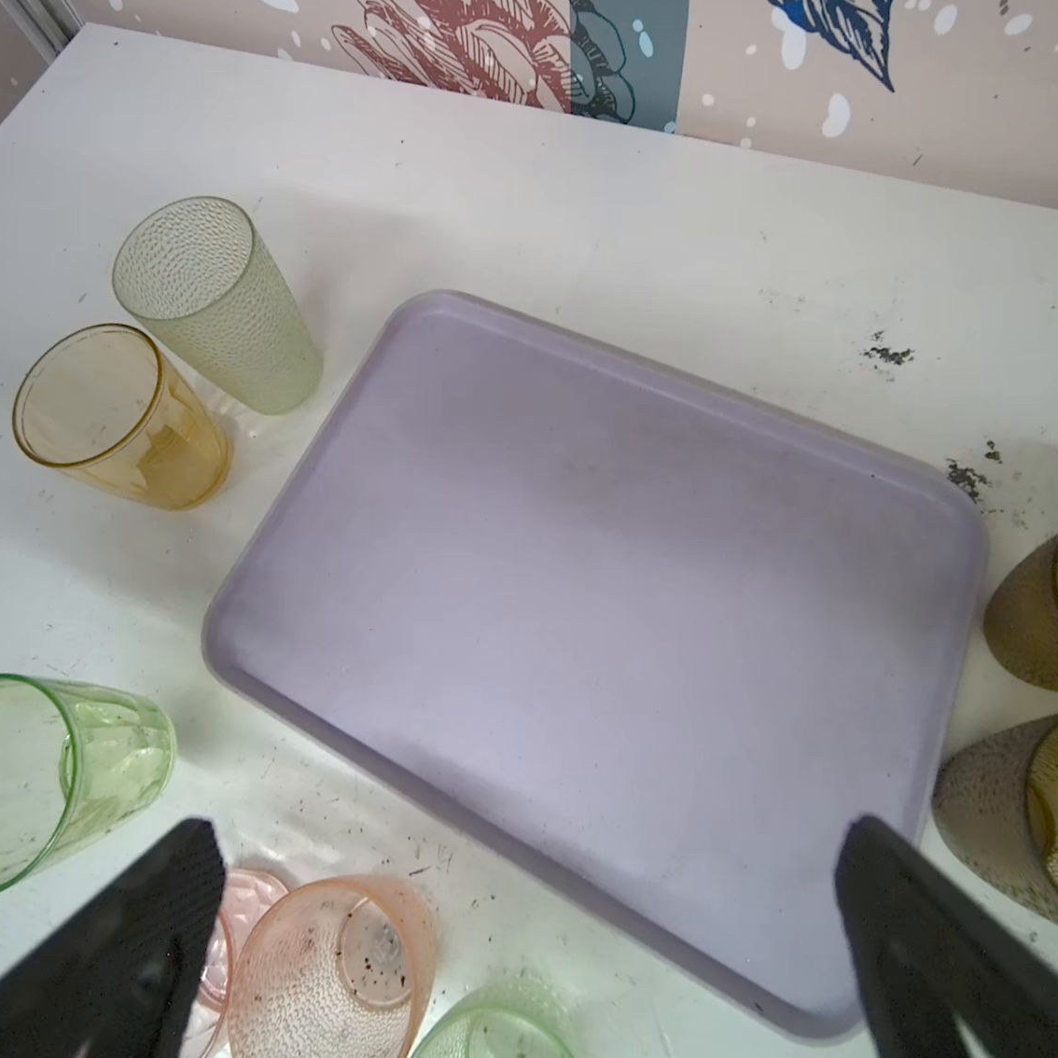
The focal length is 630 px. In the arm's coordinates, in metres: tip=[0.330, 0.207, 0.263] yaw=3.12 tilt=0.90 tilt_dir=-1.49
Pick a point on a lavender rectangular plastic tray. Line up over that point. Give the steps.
Lavender rectangular plastic tray: at (604, 601)
Where the gripper would land: (587, 811)
Offset right in the picture ≈ 0.015 m
Offset up in the picture ≈ 0.100 m
Picture right, in the arm's axes = (cos(yaw), sin(yaw)) = (cos(3.12), sin(3.12)) = (-1.000, 0.022)
Picture up, in the arm's axes = (-sin(yaw), cos(yaw)) = (-0.022, -1.000)
Move = offset right × picture right + offset up × picture up = 0.015 × (-1.000, 0.022) + 0.100 × (-0.022, -1.000) = (-0.017, -0.100) m
New position = tip + move = (0.330, 0.207) + (-0.017, -0.100) = (0.313, 0.107) m
Length of the move = √((-0.017)² + (-0.100)²) = 0.101 m
Lined up before the move (within 0.02 m)? 0.101 ≥ 0.02, so no
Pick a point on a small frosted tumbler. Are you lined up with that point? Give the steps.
Small frosted tumbler: at (193, 278)
Where the gripper would land: (587, 811)
Offset right in the picture ≈ -0.220 m
Offset up in the picture ≈ 0.272 m
Picture right, in the arm's axes = (cos(yaw), sin(yaw)) = (cos(3.12), sin(3.12)) = (-1.000, 0.022)
Picture up, in the arm's axes = (-sin(yaw), cos(yaw)) = (-0.022, -1.000)
Move = offset right × picture right + offset up × picture up = -0.220 × (-1.000, 0.022) + 0.272 × (-0.022, -1.000) = (0.214, -0.277) m
New position = tip + move = (0.330, 0.207) + (0.214, -0.277) = (0.544, -0.070) m
Length of the move = √(0.214² + (-0.277)²) = 0.350 m
Lined up (within 0.02 m)? 0.350 ≥ 0.02, so no
